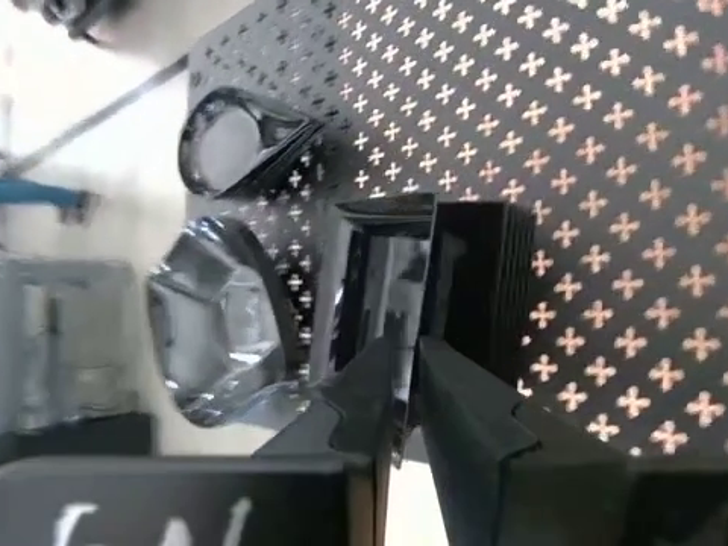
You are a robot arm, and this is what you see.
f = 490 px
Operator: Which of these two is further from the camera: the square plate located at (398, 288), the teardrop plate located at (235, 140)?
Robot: The teardrop plate
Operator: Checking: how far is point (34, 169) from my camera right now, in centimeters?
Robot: 344.2cm
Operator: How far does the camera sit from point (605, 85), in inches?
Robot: 5.4in
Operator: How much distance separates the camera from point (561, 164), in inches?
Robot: 5.6in
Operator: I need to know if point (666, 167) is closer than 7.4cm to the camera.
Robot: Nope
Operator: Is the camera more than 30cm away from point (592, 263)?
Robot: Nope
